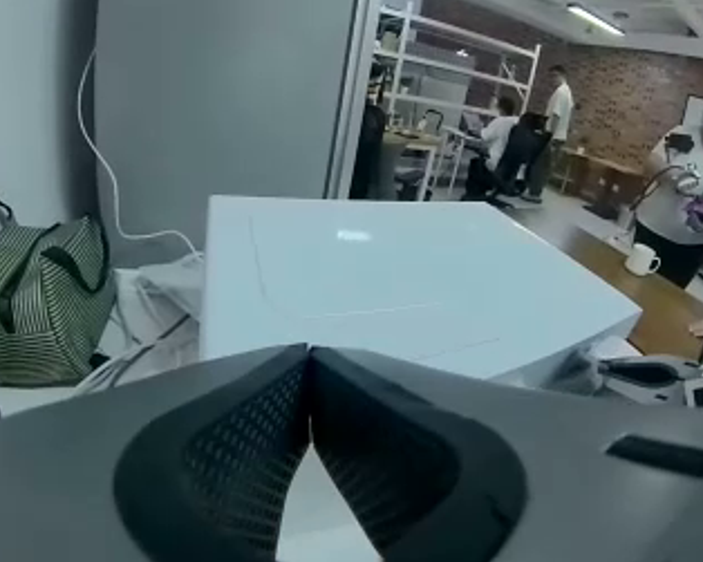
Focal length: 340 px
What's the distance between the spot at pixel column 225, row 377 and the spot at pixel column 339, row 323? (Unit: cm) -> Around 17.0 centimetres.
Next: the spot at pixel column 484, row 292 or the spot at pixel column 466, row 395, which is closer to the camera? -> The spot at pixel column 466, row 395, it seems.
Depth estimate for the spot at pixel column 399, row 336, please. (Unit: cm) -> 25.5 centimetres, roughly.
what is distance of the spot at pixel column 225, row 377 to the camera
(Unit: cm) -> Close to 8.6 centimetres.
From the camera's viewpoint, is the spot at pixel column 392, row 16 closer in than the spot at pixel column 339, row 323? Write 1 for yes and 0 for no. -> 0
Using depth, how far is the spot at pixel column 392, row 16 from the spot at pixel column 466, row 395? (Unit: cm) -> approx 388.7 centimetres
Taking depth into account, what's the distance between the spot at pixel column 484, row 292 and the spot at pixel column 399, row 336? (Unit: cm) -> roughly 11.0 centimetres
